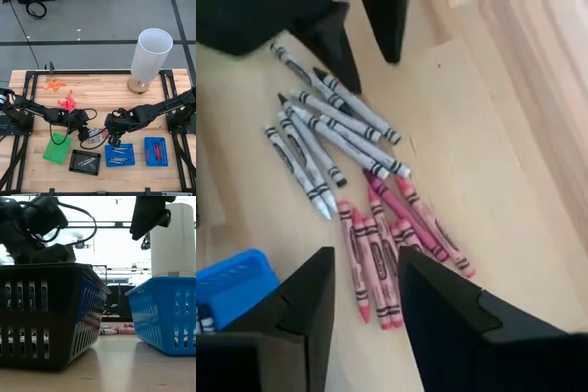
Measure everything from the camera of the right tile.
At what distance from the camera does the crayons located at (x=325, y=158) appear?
Estimated at 27.0cm.
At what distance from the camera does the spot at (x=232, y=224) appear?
Estimated at 26.3cm.
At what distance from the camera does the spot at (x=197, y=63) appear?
Estimated at 27.7cm.
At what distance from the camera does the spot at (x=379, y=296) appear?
Estimated at 26.0cm.
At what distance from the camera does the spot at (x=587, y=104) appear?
Estimated at 30.2cm.
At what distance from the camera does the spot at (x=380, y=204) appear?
Estimated at 27.1cm.
